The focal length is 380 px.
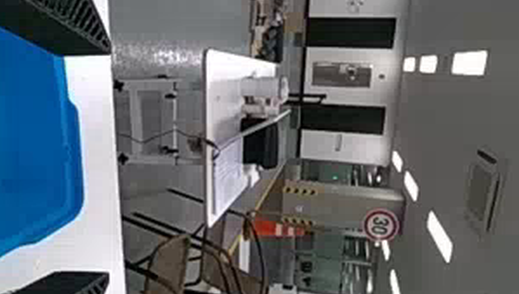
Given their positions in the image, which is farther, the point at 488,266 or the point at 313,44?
the point at 313,44

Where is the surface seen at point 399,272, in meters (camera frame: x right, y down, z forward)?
(2.951, 2.635, 7.838)

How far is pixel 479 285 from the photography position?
3968mm

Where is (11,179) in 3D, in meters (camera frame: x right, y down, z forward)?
(-0.269, 0.036, 0.395)

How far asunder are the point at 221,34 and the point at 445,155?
3914 mm

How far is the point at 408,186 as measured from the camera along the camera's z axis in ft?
26.029

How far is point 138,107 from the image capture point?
4.603 ft

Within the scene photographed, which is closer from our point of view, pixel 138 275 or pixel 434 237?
pixel 138 275

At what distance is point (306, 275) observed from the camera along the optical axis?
11063mm

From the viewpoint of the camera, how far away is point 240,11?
4.217 metres

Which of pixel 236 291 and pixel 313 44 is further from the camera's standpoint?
pixel 313 44

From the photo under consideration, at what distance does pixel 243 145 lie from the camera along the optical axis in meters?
1.629

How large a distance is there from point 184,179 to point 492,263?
124.86 inches

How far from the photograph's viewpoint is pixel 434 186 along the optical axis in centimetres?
601.8

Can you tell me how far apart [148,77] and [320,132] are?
876.4 centimetres

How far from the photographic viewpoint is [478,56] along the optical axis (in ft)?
15.620

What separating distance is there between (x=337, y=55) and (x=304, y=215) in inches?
167.59
